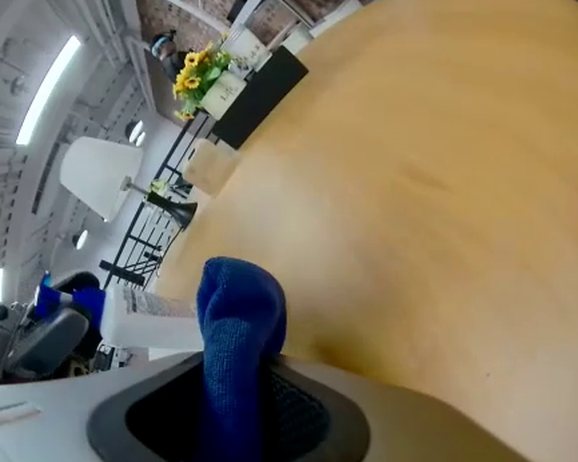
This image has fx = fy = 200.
From the viewpoint of this photo, point column 370, row 365 is 10 centimeters away.
The direct distance between point column 297, row 253 and point column 355, row 107 works out to 18 centimeters.
For point column 321, row 333 versus point column 355, row 107, the deeper object is point column 355, row 107.
Of the two, point column 140, row 118 and point column 342, row 116, the farther is point column 140, row 118.
